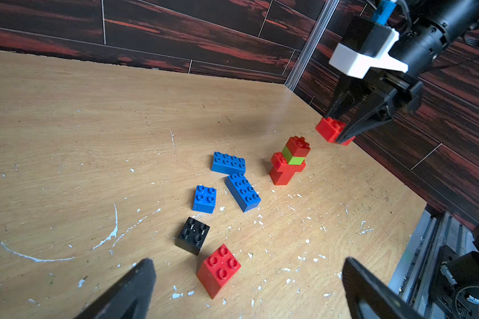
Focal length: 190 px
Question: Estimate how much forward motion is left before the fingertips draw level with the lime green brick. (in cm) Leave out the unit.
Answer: 25.4

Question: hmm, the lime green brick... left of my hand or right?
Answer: right

